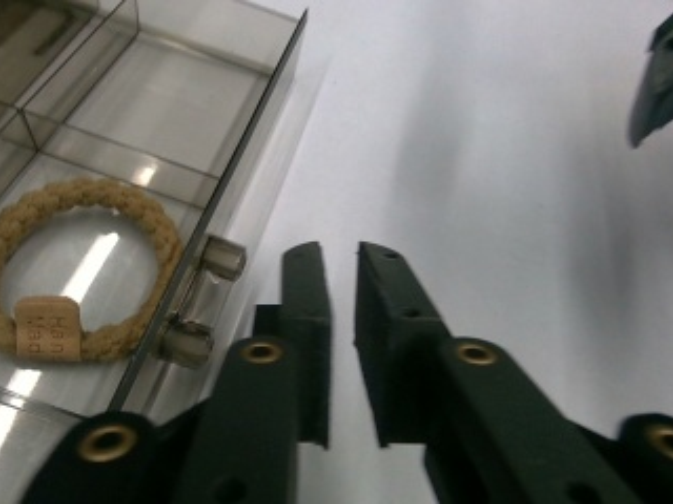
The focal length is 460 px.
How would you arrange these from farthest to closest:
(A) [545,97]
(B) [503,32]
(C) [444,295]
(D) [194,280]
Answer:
(B) [503,32] > (A) [545,97] > (C) [444,295] > (D) [194,280]

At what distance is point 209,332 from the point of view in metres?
0.109

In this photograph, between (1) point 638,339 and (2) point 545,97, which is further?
(2) point 545,97

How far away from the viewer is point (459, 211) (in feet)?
0.562

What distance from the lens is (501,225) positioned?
173mm

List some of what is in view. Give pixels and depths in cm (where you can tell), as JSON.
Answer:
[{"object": "braided tan ring", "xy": [68, 271]}, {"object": "pulled-out drawer", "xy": [64, 347], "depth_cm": 10.6}]

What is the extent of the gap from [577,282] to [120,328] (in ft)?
0.493

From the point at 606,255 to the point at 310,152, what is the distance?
4.60 inches

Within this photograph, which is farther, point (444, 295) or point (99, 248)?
point (444, 295)

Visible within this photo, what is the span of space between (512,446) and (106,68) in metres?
0.182

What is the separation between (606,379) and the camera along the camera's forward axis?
149 millimetres

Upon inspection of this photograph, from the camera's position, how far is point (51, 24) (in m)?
0.172

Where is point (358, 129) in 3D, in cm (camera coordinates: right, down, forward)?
(0.8, -4.9, 18.2)

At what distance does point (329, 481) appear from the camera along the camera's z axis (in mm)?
113

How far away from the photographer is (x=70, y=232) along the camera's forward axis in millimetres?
130

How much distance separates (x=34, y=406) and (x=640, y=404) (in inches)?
6.78

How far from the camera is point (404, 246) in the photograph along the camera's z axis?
0.157 meters

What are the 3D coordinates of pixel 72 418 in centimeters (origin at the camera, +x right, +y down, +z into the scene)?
(-6.4, 4.1, 10.5)
